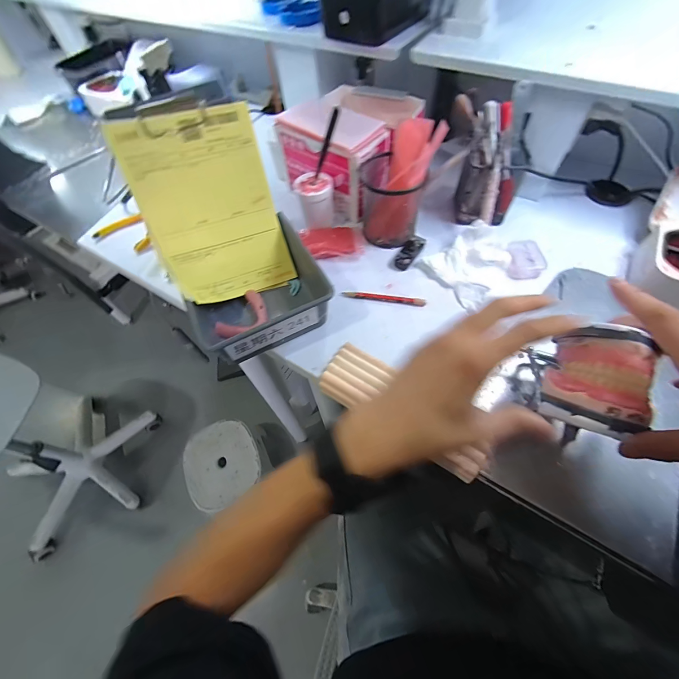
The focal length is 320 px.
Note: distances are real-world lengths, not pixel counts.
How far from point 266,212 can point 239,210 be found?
0.033 m

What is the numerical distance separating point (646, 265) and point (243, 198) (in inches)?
20.22

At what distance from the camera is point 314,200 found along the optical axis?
17.79 inches

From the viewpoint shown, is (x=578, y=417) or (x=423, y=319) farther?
(x=423, y=319)

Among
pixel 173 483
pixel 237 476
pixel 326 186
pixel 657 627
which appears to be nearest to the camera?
pixel 657 627

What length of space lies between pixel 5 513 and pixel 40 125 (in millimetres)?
1343

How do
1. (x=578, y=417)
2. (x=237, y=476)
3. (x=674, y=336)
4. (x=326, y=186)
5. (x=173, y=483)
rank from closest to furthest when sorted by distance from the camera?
(x=674, y=336) < (x=578, y=417) < (x=326, y=186) < (x=237, y=476) < (x=173, y=483)

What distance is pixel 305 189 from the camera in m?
0.454

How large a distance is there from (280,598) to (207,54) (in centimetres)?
149.2

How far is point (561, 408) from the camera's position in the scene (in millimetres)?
259

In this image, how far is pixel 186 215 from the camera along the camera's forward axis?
15.14 inches

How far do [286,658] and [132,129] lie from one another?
1.164 meters

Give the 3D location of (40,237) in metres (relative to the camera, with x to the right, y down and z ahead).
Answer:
(-0.753, -0.258, 0.795)

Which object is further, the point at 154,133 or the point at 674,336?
the point at 154,133

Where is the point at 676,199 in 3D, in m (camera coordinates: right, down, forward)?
(0.475, -0.197, 0.445)

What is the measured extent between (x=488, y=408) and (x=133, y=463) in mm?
1282

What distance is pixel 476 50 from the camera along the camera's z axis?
0.470 m

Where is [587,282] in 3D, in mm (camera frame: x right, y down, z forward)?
(325, -75, 414)

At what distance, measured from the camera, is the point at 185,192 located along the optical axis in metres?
0.375

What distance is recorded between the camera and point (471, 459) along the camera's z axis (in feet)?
1.031

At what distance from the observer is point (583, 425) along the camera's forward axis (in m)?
0.244

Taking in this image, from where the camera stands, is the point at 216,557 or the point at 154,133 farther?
the point at 154,133

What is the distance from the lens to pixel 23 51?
1030 millimetres
